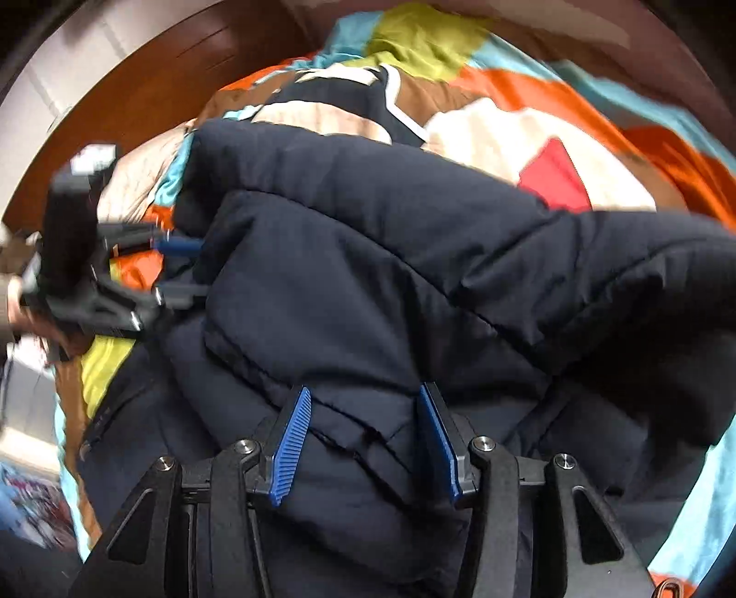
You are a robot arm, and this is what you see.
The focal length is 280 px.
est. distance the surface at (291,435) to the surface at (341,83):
38 cm.
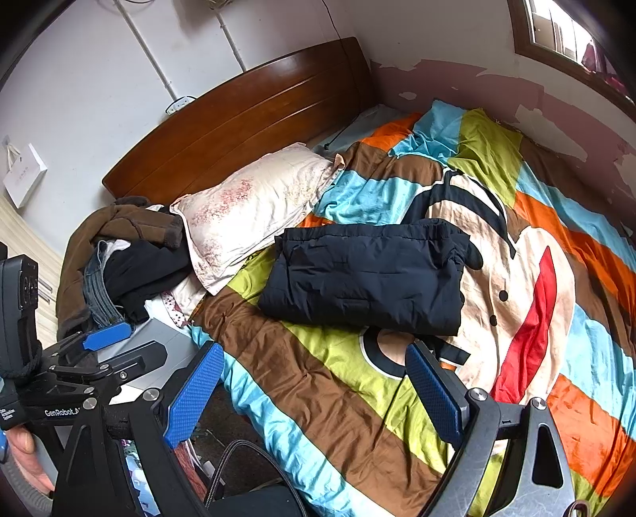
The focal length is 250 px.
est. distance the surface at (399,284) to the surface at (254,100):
100 cm.
